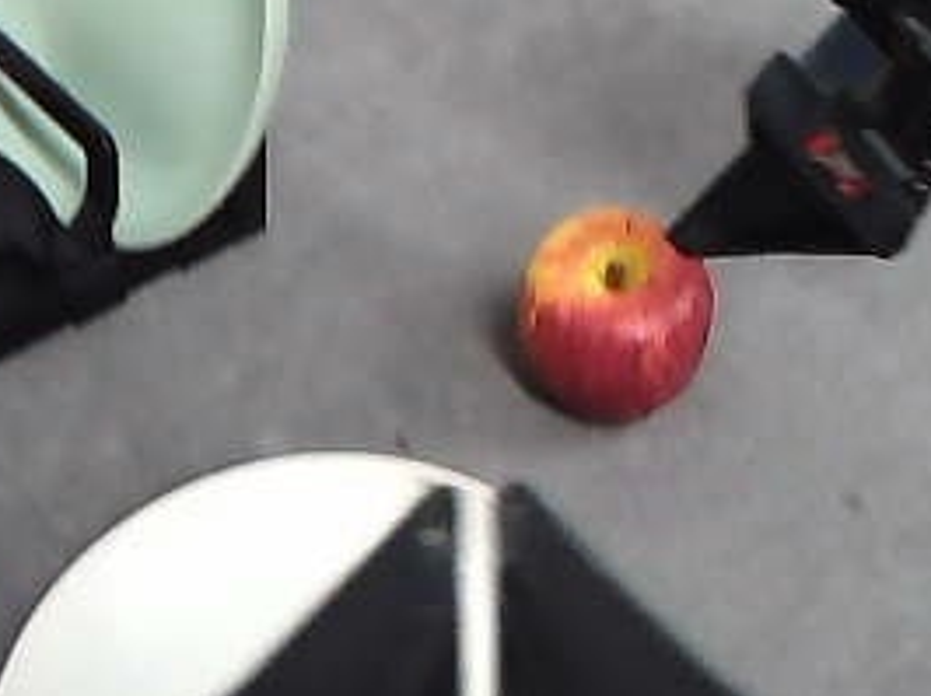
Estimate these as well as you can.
Q: What depth does the camera see the apple at?
(A) 21.7 inches
(B) 10.3 inches
A: A
Q: Quick one: is the apple under 3.6 inches wide?
(A) No
(B) Yes
A: B
